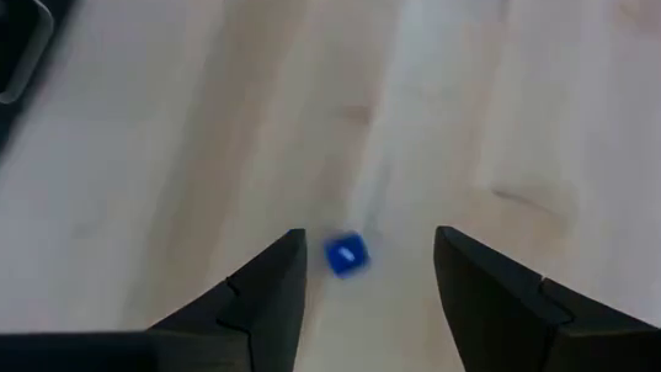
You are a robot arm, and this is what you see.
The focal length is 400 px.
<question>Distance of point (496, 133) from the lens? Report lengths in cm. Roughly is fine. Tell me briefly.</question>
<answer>About 17 cm.</answer>
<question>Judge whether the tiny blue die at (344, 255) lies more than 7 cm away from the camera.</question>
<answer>yes</answer>
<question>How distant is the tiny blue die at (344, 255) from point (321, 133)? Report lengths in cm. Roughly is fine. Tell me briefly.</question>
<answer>5 cm</answer>
